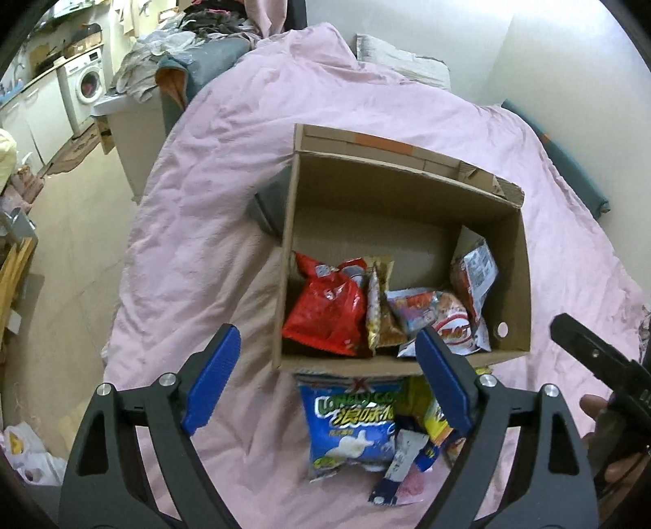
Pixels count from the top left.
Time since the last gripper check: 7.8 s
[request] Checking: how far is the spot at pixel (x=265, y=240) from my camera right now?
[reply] 317mm
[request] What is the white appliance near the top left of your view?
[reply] A washing machine
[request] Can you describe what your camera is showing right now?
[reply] Two black gripper arms with blue pads reach toward a bed with a pink cover, where an open cardboard box holds some snack packets and more packets lie beside it.
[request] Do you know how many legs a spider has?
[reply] A spider has eight legs.
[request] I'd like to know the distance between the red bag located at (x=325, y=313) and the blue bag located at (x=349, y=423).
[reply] 100mm
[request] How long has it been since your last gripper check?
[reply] 7.8 s
